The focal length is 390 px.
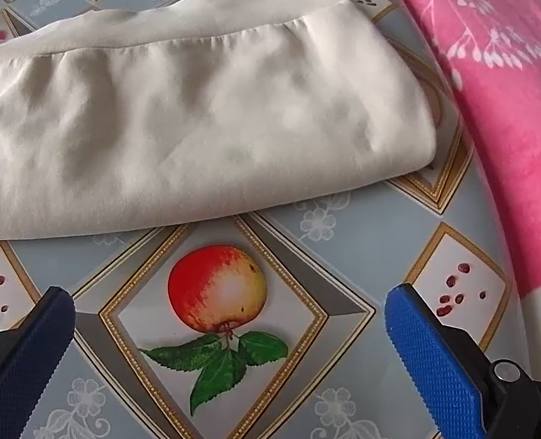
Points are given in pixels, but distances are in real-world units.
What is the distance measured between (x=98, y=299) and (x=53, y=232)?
0.159 feet

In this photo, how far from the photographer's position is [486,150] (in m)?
0.291

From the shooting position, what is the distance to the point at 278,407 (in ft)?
0.598

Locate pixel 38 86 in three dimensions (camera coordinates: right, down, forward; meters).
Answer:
(-0.169, -0.095, 0.231)

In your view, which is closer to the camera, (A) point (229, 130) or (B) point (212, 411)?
(B) point (212, 411)

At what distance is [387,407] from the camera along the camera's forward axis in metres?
0.184

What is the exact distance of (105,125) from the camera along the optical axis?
228 millimetres

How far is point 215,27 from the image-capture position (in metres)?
0.275

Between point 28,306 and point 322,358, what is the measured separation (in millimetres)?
171

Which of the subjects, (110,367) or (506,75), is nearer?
(110,367)

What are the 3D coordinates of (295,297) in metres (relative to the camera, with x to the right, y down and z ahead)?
(0.014, 0.044, 0.214)

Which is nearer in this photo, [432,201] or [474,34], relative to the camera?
[432,201]

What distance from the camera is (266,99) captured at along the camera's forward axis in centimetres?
24.9

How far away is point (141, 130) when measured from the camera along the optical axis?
0.756 feet

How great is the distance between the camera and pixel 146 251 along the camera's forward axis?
0.719 feet

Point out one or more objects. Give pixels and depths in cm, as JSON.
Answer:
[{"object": "table", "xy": [347, 263], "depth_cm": 22.4}]

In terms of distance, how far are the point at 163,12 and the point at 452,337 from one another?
1.068ft
